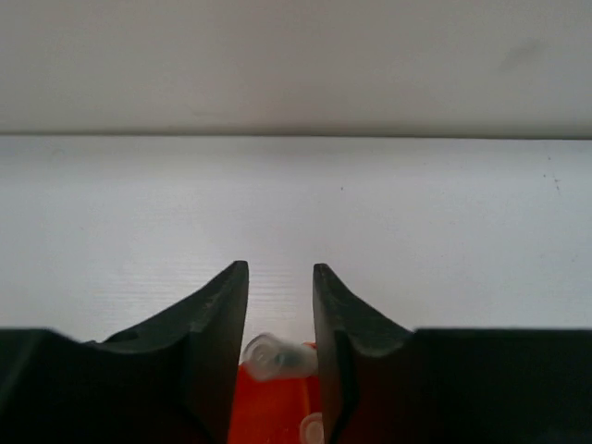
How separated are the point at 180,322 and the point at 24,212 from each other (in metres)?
0.255

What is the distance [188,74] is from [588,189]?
0.335m

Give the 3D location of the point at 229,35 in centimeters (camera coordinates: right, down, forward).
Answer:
(-3.7, -11.3, 21.1)

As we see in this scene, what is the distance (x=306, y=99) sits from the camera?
0.874ft

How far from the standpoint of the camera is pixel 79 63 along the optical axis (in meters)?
0.225

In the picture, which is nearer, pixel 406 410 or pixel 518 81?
pixel 406 410

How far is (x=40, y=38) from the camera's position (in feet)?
0.679

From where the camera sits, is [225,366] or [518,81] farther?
[518,81]

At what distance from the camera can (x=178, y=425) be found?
70 millimetres

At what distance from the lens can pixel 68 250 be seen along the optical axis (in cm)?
26.0

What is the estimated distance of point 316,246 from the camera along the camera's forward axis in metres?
0.273

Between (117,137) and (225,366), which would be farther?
(117,137)

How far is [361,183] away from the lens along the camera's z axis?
0.959 ft

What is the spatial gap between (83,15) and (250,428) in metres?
0.247

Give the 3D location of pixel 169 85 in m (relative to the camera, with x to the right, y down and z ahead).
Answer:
(-0.084, -0.098, 0.247)

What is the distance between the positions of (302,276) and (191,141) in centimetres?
14.2

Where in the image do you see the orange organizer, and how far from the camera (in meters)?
[277, 411], 0.207 meters

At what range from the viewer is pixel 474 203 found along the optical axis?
293 mm
